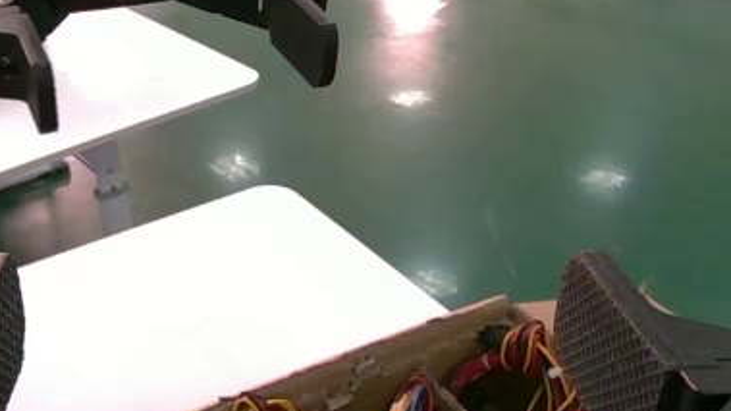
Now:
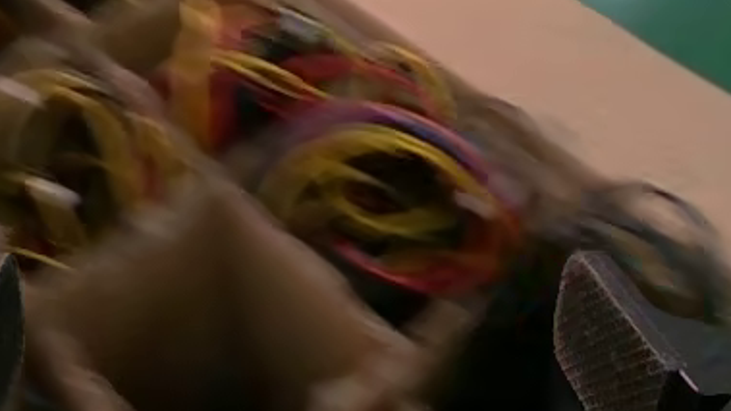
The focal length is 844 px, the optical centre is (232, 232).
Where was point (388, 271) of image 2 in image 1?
out of view
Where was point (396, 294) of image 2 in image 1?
out of view
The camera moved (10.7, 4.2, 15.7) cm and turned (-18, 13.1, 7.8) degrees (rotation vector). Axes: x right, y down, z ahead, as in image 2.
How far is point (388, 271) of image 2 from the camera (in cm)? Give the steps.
Same point in image 1: out of view, so can't triangulate
Depth by eye ~ 28.4 cm
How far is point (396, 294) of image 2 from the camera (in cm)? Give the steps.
Same point in image 1: out of view, so can't triangulate
Depth by eye ~ 28.3 cm
